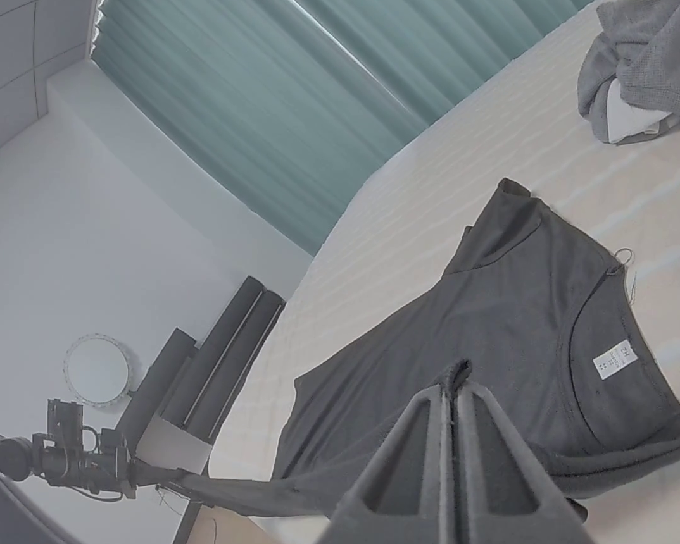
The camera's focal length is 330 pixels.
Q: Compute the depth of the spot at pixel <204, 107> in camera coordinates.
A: Approximately 2157 mm.
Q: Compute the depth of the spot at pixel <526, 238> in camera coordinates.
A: Approximately 348 mm.
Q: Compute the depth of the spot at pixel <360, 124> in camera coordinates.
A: Approximately 1805 mm.
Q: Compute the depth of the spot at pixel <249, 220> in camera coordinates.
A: Approximately 2778 mm.
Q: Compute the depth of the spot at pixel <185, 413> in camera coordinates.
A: Approximately 2113 mm.
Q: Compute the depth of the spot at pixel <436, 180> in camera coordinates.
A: Approximately 776 mm.
